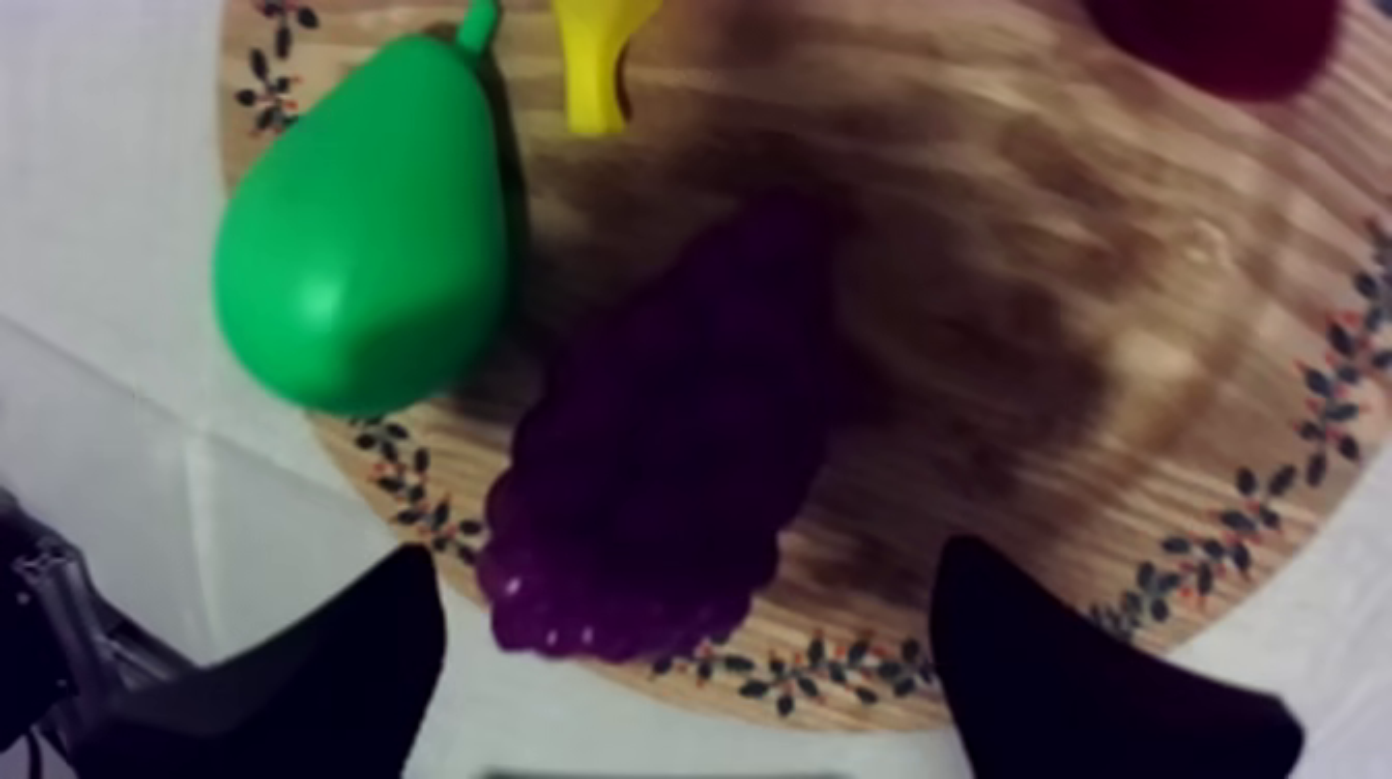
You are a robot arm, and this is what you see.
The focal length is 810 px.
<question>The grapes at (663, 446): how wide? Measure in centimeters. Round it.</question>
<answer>6</answer>
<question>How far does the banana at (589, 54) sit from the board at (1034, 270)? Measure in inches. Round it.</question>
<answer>4</answer>
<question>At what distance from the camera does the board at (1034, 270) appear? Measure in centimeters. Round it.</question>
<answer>16</answer>
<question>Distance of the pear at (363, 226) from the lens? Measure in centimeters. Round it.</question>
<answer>14</answer>
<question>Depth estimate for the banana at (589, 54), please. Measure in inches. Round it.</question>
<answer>6</answer>
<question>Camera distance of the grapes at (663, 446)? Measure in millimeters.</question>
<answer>145</answer>
